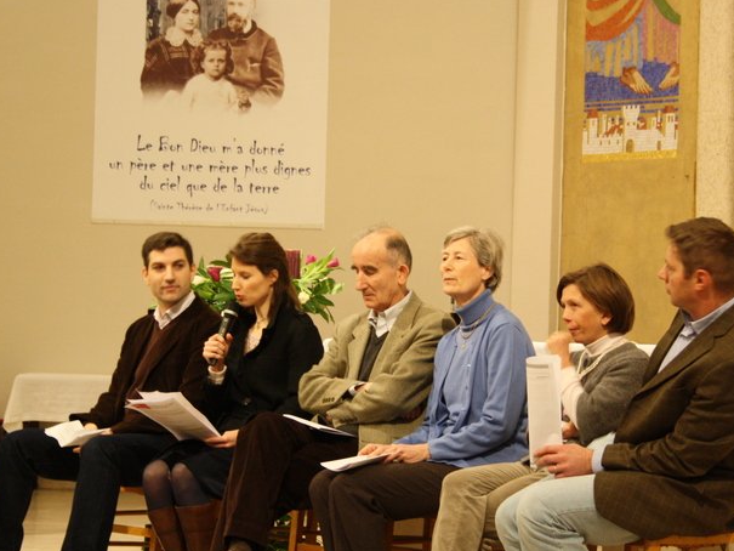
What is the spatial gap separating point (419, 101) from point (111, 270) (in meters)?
2.17

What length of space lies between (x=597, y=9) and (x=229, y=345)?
198 inches

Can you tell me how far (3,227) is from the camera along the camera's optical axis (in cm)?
1428

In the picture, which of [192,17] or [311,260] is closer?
[311,260]

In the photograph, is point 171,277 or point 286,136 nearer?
point 171,277

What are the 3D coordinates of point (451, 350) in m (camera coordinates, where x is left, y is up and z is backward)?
(-0.26, -0.23, -7.11)

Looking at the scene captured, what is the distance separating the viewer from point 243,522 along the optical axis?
23.1ft

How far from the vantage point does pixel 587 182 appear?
12438 millimetres

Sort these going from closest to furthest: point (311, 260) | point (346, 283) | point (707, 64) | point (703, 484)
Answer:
point (703, 484) → point (311, 260) → point (707, 64) → point (346, 283)

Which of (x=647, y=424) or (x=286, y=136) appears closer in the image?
(x=647, y=424)

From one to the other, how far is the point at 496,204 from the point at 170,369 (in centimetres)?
603

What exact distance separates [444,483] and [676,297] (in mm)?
912

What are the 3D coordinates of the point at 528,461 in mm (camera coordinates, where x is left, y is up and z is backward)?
(-468, -540, -6680)

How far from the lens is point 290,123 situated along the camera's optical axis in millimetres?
14220

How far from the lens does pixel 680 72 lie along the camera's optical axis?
37.8 ft

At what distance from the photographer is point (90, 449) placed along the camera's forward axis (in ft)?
25.2

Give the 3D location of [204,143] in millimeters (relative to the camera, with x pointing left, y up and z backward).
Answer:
(998, 808, -14176)

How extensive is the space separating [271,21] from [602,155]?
283 centimetres

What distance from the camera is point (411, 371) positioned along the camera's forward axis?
23.8 feet

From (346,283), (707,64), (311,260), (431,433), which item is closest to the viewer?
(431,433)

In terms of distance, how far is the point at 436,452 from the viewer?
6808 mm

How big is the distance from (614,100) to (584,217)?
2.27 ft

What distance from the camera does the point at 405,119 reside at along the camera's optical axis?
1415 cm
